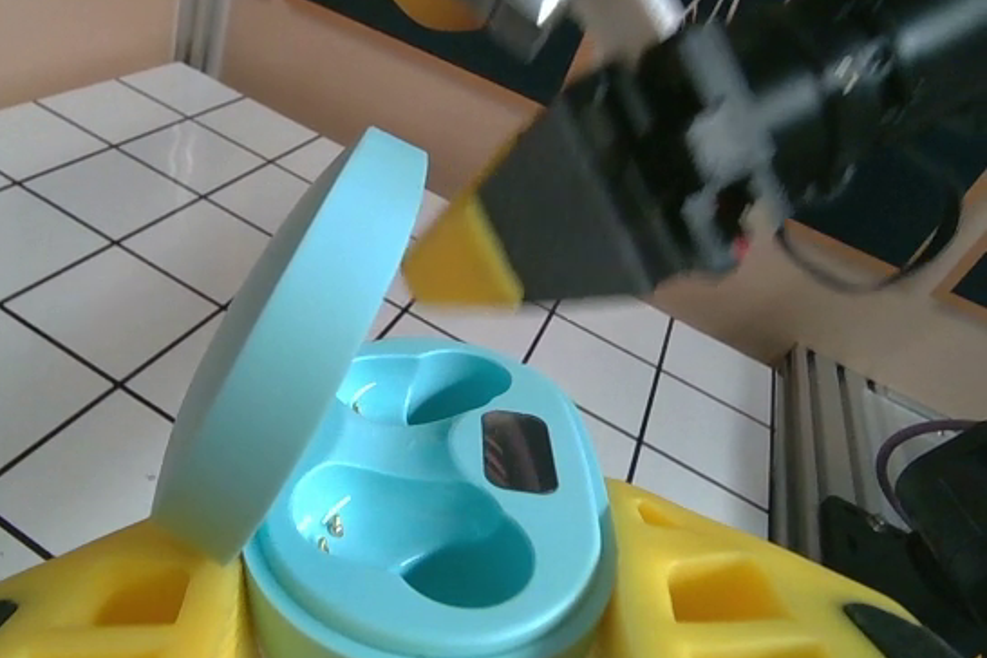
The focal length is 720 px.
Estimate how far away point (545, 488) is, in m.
0.077
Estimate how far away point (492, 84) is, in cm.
72.9
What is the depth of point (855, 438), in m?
0.607
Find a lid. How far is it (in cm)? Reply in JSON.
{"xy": [297, 320], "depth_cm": 6.2}
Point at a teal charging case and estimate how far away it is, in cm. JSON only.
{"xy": [405, 488], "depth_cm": 7.7}
